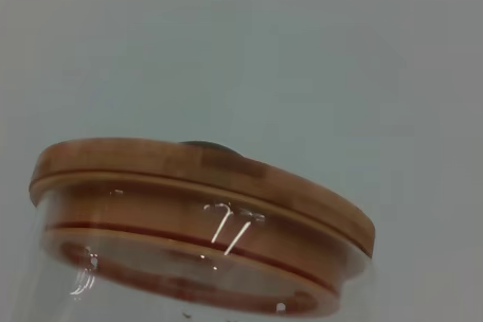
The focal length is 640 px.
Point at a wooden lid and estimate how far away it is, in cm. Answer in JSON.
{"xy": [212, 168], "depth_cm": 23.0}
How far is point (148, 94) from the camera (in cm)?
43.9
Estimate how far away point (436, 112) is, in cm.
41.8
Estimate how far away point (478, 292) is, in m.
0.377
